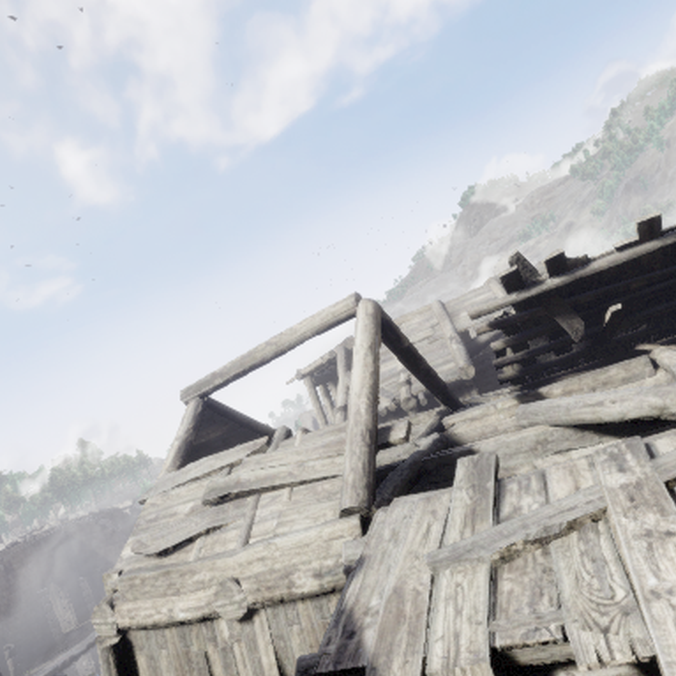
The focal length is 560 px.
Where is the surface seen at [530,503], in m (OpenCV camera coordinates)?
(1.91, 1.69, 5.69)

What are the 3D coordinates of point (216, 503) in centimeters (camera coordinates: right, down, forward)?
(-202, 275, 898)

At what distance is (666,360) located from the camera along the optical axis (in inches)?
428

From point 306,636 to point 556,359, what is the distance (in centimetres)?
890

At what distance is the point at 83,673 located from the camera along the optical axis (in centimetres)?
2814

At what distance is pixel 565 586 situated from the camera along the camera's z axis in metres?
4.22

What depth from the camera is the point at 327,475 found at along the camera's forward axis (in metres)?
8.14

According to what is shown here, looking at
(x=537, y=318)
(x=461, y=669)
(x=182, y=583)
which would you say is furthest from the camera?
(x=537, y=318)

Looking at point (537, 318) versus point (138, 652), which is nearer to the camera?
point (138, 652)

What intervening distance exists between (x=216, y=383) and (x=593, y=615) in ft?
33.1

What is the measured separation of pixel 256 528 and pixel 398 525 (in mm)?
2572

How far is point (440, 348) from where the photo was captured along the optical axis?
2168 cm

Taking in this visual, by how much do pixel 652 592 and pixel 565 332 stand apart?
376 inches

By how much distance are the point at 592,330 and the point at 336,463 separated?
285 inches

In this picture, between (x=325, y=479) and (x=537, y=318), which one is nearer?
(x=325, y=479)

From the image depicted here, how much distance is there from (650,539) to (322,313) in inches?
315

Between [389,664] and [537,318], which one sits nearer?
[389,664]

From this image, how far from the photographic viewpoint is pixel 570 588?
13.7 ft

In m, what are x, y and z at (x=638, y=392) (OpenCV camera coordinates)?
(3.51, 0.68, 6.87)

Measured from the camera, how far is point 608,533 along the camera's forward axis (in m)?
4.70

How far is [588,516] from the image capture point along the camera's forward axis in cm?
494

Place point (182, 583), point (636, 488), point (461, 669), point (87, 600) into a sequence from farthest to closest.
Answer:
point (87, 600) → point (182, 583) → point (636, 488) → point (461, 669)

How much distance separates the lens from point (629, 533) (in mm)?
4449
